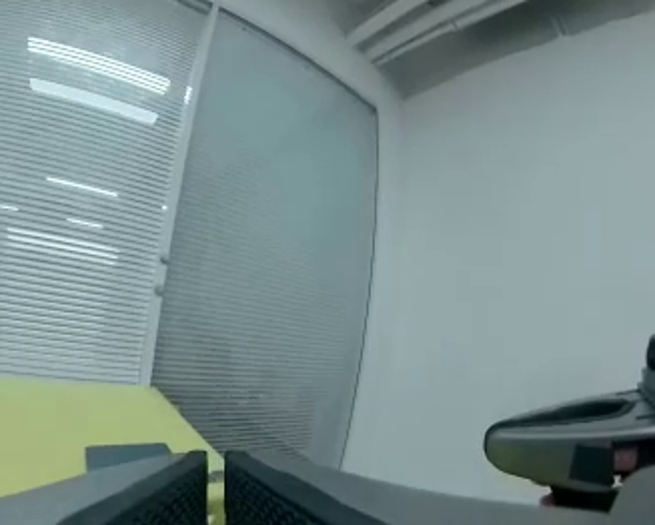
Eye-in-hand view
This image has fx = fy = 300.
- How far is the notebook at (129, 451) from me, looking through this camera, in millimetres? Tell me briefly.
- In this image, the depth of the notebook at (129, 451) is roughly 341 mm.
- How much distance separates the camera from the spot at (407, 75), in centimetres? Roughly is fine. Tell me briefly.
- From the viewpoint of this photo, the spot at (407, 75) is 214 cm away.
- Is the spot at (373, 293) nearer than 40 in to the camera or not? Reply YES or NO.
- NO.
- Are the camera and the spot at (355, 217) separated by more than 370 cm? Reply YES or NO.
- NO.
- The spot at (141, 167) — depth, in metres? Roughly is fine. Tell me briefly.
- The camera is separated from the spot at (141, 167) by 0.82 m.
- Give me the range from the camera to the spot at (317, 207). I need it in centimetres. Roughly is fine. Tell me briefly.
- The spot at (317, 207) is at a depth of 140 cm.
